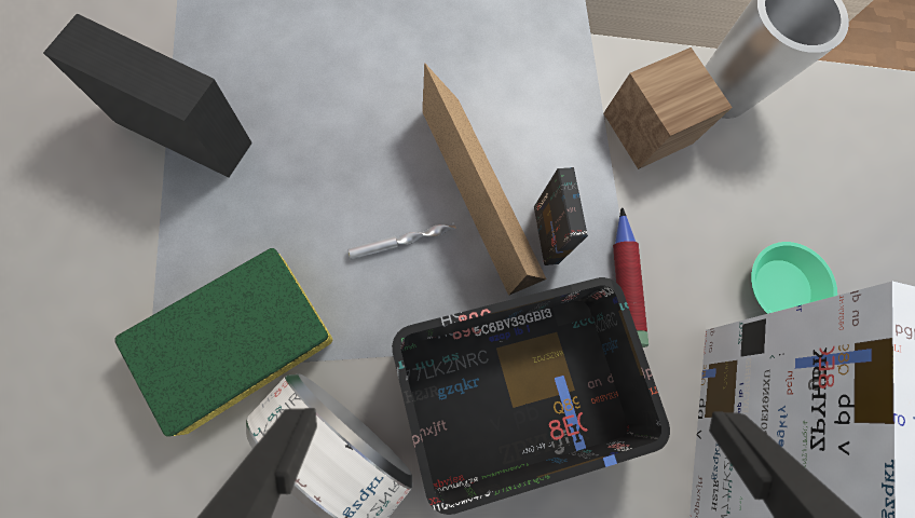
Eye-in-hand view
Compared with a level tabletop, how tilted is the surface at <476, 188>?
90°

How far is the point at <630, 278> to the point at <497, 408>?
11.6 cm

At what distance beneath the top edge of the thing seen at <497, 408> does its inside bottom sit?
4.5 cm

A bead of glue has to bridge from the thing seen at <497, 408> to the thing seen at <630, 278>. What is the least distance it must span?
0.7 cm

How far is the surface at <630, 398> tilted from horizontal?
90°

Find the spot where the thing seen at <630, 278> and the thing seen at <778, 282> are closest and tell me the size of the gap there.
7.1 cm

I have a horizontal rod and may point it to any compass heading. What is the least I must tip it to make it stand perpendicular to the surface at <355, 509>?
52°

